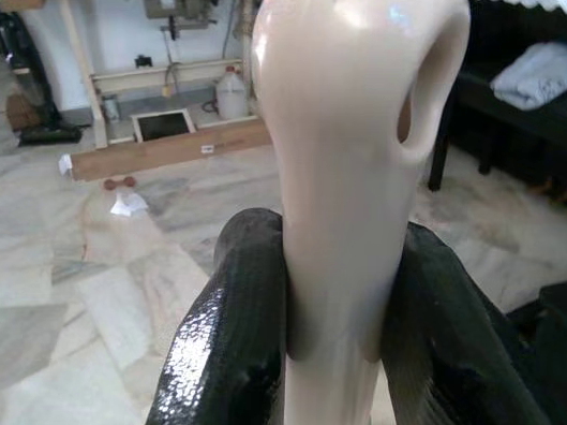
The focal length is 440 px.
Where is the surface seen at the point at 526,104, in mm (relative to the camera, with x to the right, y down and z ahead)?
(599, -266, 1032)

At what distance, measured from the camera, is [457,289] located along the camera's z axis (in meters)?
0.066

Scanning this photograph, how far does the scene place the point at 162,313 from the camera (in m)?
1.080

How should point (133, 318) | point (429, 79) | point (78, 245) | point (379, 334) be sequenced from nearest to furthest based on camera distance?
point (429, 79)
point (379, 334)
point (133, 318)
point (78, 245)

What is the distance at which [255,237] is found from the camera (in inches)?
3.10

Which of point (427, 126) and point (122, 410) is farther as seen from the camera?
point (122, 410)

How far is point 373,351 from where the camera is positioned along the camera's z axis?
85mm

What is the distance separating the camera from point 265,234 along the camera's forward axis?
0.080 m

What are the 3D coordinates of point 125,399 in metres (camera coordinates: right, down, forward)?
(-0.321, 0.382, 0.904)

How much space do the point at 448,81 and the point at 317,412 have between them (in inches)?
2.85

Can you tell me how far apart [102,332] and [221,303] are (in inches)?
43.19

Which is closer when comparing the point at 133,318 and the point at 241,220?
the point at 241,220

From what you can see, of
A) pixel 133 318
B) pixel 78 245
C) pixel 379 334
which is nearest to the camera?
pixel 379 334

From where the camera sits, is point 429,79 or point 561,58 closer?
point 429,79

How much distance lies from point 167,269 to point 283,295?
1.193 m

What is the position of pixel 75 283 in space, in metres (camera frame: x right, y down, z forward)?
(-0.551, 0.189, 1.173)

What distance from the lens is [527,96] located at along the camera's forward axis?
101.9cm

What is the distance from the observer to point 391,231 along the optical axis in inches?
2.69

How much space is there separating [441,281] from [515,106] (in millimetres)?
1191

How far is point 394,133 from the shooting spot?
6.0 cm

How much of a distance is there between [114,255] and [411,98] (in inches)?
51.53

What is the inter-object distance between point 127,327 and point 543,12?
1.280m

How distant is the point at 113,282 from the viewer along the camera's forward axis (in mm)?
1173
